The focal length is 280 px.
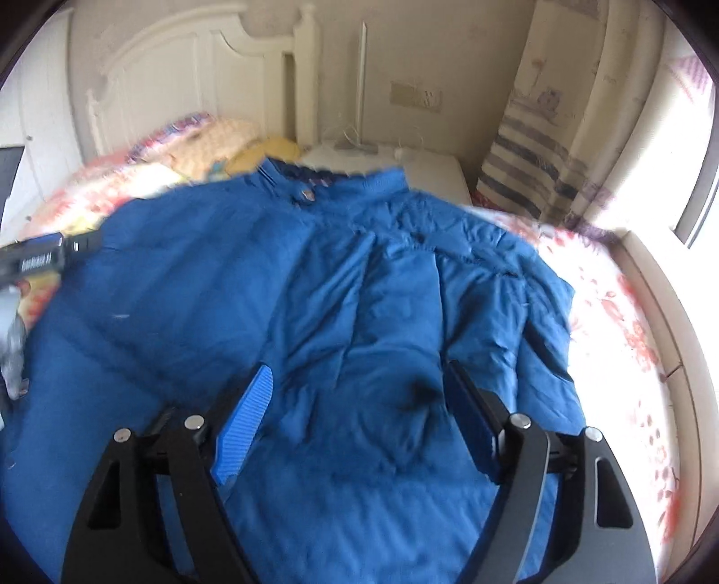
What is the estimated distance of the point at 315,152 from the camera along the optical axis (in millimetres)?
833

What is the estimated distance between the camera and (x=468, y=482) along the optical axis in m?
0.110

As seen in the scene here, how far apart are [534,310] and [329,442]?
0.506ft

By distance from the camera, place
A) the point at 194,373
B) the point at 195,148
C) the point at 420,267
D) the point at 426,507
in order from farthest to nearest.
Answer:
the point at 195,148, the point at 420,267, the point at 194,373, the point at 426,507

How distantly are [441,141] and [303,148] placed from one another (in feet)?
1.650

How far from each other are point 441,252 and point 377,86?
2.911 ft

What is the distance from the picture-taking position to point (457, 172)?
786 mm

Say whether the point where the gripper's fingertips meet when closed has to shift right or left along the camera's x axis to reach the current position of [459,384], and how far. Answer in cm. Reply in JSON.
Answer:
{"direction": "right", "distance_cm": 3.6}

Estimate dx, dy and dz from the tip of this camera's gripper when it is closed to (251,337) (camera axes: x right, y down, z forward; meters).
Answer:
(-0.058, -0.014, 0.010)

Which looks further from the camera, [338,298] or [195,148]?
[195,148]

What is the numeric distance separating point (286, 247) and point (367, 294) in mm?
69

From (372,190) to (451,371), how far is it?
229 mm

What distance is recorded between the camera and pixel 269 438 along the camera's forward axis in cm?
12.0

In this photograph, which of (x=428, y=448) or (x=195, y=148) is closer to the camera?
(x=428, y=448)

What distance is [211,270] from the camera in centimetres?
16.7

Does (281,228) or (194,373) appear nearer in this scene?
(194,373)

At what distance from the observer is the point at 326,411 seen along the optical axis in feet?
0.394

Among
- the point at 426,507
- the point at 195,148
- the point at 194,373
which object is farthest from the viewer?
the point at 195,148

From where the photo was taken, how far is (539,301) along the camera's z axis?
6.91 inches

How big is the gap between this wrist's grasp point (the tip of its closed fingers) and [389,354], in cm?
1.7

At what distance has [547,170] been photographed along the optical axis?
1.729ft

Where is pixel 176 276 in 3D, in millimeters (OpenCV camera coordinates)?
(-126, -13, 162)

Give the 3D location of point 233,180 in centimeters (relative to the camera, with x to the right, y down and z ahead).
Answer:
(-16.5, -15.2, 31.9)

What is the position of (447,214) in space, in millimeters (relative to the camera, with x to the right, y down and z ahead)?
(92, -84, 270)

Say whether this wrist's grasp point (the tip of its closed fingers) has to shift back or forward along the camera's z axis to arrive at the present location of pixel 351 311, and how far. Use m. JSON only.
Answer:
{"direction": "forward", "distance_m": 0.022}

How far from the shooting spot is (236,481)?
10.8 cm

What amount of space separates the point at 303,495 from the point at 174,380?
94 mm
